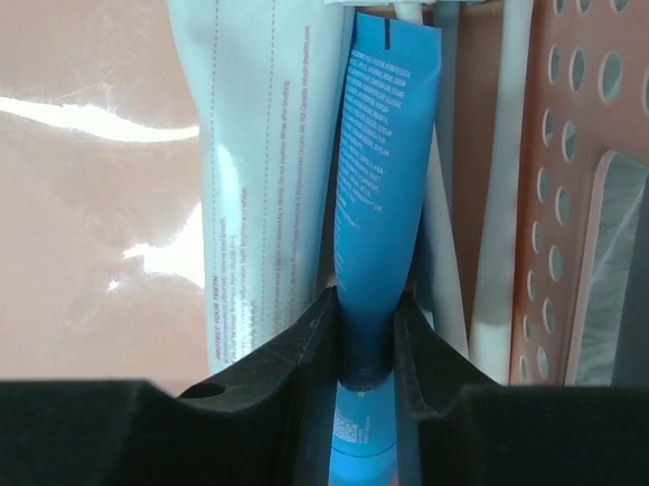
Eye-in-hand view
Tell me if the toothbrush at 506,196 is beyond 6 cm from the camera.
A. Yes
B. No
A
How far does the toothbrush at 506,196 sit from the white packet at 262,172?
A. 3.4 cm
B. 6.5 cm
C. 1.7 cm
B
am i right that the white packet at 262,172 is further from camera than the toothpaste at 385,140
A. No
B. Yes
B
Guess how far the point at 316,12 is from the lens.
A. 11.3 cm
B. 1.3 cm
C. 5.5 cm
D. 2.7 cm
A
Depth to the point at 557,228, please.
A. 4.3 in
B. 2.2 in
A
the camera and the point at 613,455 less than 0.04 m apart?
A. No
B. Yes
B
